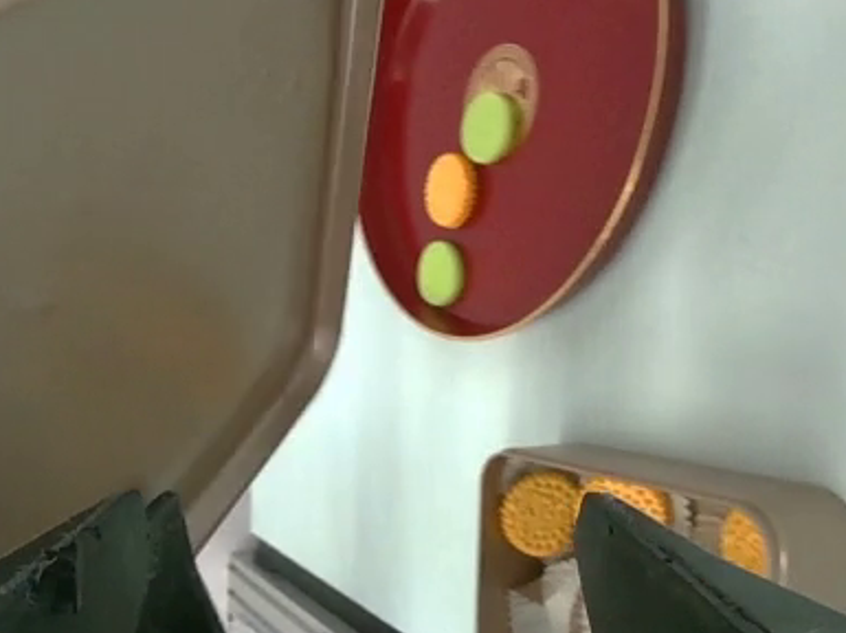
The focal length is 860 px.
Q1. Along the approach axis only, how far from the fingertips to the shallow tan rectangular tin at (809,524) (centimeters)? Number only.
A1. 9.8

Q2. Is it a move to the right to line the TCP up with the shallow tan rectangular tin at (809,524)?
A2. yes

